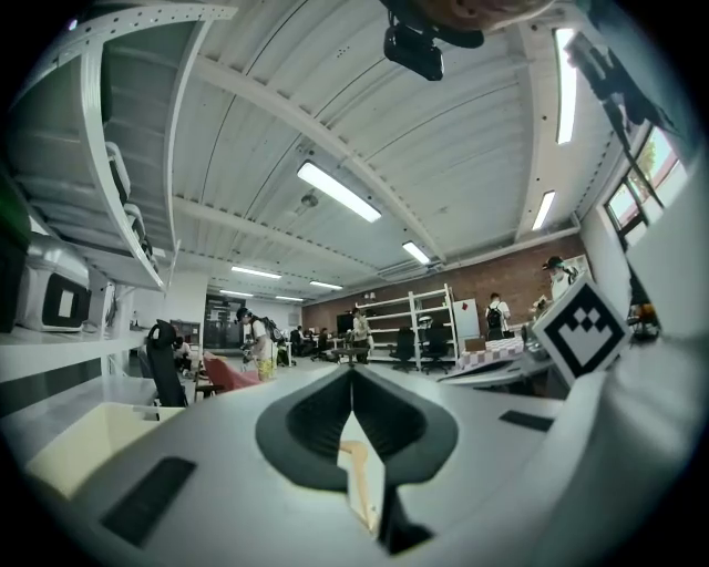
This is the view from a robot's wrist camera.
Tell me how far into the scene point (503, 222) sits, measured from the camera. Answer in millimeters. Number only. 2713
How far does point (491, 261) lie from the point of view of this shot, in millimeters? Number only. 3714
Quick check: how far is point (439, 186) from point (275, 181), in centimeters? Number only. 218.8
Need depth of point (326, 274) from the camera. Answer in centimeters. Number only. 513.5
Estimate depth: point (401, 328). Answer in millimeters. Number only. 4248
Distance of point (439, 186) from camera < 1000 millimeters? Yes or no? No.
